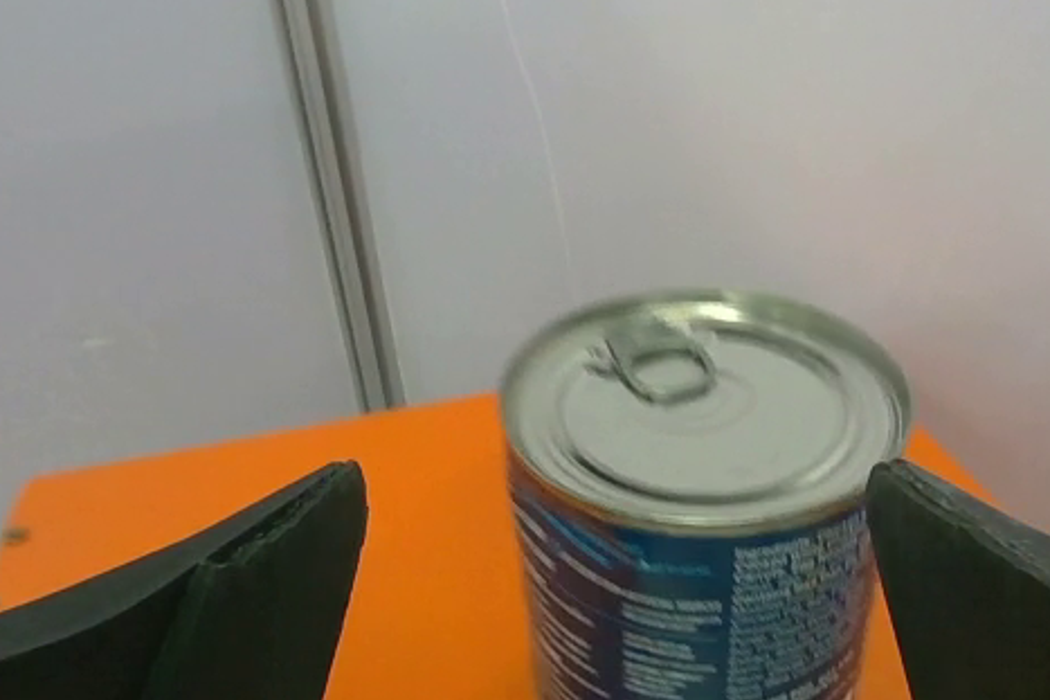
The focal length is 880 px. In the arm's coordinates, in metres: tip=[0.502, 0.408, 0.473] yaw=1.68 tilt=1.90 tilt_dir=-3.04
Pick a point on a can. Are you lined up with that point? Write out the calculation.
Can: pixel (695, 435)
Going straight down, the gripper lands at: (620, 573)
Gap right in the image ≈ 0.014 m
Gap up in the image ≈ 0.022 m
Image right, in the arm's axes = (cos(yaw), sin(yaw)) = (cos(1.68), sin(1.68)) = (-0.109, 0.994)
Image up, in the arm's axes = (-sin(yaw), cos(yaw)) = (-0.994, -0.109)
Move = gap right * image right + gap up * image up = 0.014 * (-0.109, 0.994) + 0.022 * (-0.994, -0.109) = (-0.023, 0.012) m
Target = tip + move = (0.502, 0.408) + (-0.023, 0.012) = (0.479, 0.420) m
Distance to move = sqrt((-0.023)^2 + 0.012^2) = 0.026 m
Lined up (within 0.02 m)? 0.026 >= 0.02, so no
